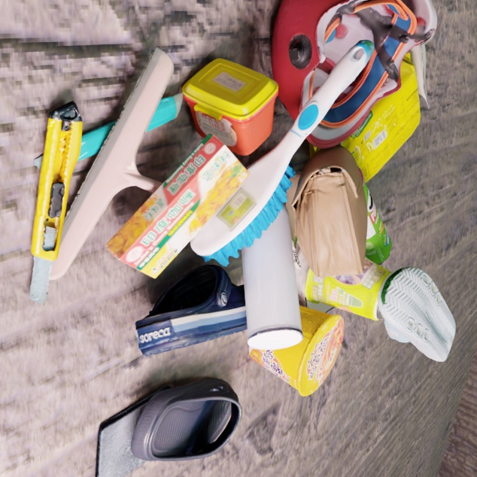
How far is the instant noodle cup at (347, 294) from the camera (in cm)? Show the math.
Opposite edges: (306, 274), (391, 274)
Actual size across the line of sight ≈ 13.8 cm
Size in the image = 391 − 306 = 85 px
Focal length ≈ 690 px
Depth = focal length × actual size ÷ size in the image = 690 × 13.8 ÷ 85 = 112.0 cm
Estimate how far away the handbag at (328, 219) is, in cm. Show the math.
Opposite edges: (329, 148), (334, 277)
Actual size across the line of sight ≈ 16.6 cm
Size in the image = √((334 − 329)² + (277 − 148)²) = 129 px
Depth = focal length × actual size ÷ size in the image = 690 × 16.6 ÷ 129 = 88.8 cm
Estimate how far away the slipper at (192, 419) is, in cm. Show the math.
Opposite edges: (131, 440), (240, 407)
Actual size across the line of sight ≈ 15.5 cm
Size in the image = √((240 − 131)² + (440 − 407)²) = 114 px
Depth = focal length × actual size ÷ size in the image = 690 × 15.5 ÷ 114 = 93.8 cm
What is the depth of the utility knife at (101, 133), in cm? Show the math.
Opposite edges: (36, 167), (182, 101)
Actual size across the line of sight ≈ 15.7 cm
Size in the image = √((182 − 36)² + (167 − 101)²) = 160 px
Depth = focal length × actual size ÷ size in the image = 690 × 15.7 ÷ 160 = 67.7 cm
